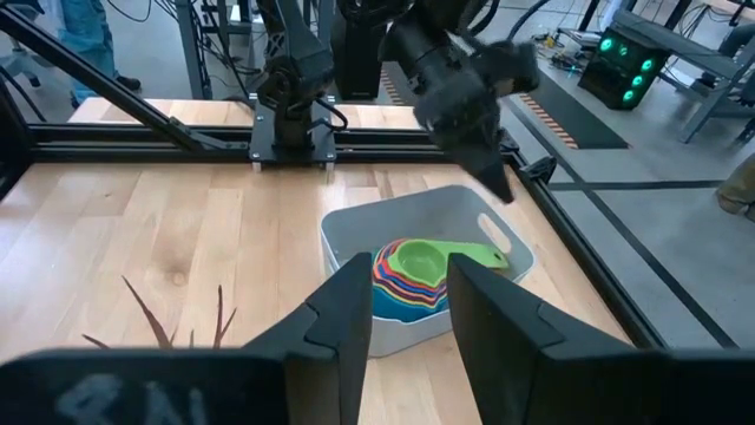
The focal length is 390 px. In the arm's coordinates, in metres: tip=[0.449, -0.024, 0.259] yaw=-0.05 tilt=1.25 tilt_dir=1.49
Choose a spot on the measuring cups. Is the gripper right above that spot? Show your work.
Measuring cups: at (411, 281)
Where the gripper would land: below the picture
Offset right in the picture ≈ 0.041 m
Offset up in the picture ≈ 0.159 m
Picture right, in the arm's axes = (cos(yaw), sin(yaw)) = (cos(-0.05), sin(-0.05)) = (0.999, -0.050)
Picture up, in the arm's axes = (-sin(yaw), cos(yaw)) = (0.050, 0.999)
Move = offset right × picture right + offset up × picture up = 0.041 × (0.999, -0.050) + 0.159 × (0.050, 0.999) = (0.049, 0.157) m
New position = tip + move = (0.449, -0.024) + (0.049, 0.157) = (0.498, 0.133) m
Distance to move = √(0.049² + 0.157²) = 0.164 m
Lined up (within 0.02 m)? 0.164 ≥ 0.02, so no
